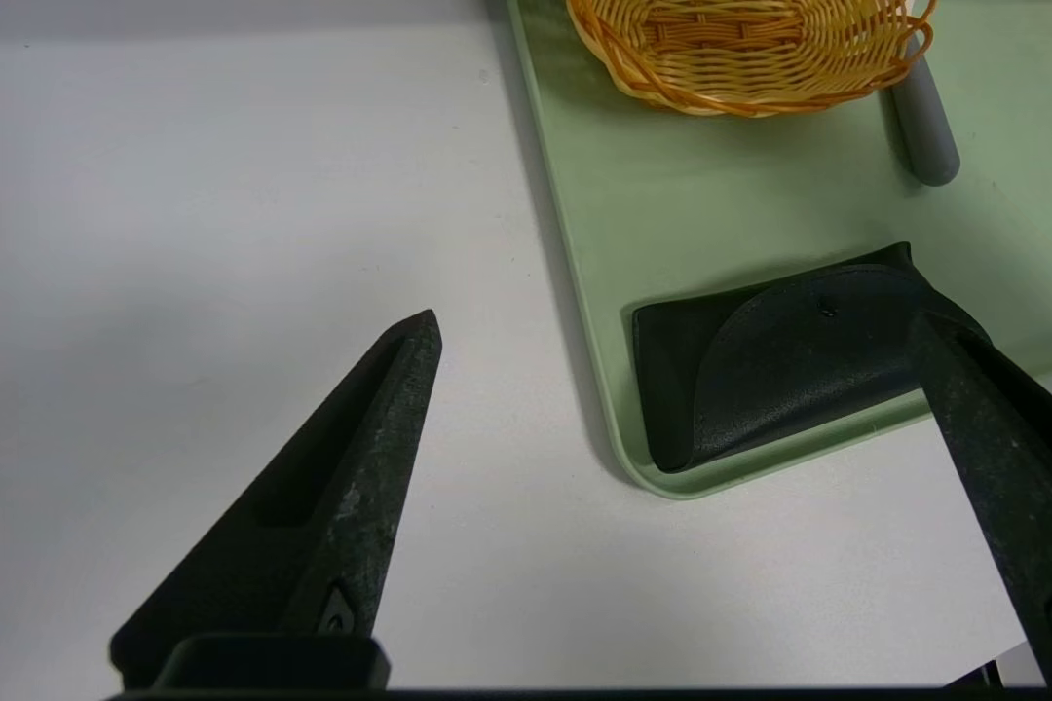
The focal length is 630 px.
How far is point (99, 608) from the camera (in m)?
0.21
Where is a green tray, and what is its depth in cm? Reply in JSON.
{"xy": [716, 202], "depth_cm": 30.2}
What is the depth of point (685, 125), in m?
0.30
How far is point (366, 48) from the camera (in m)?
0.26
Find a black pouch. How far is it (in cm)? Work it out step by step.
Location: (772, 356)
Edge pixels: (779, 279), (827, 421)
Apparent span = √((827 - 779)² + (421 - 279)²) = 150 px
Physical span ≈ 6.5 cm
Depth = focal length × physical span / apparent span = 630 × 6.5 / 150 = 27.3 cm
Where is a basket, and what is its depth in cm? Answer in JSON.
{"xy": [707, 56], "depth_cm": 29.3}
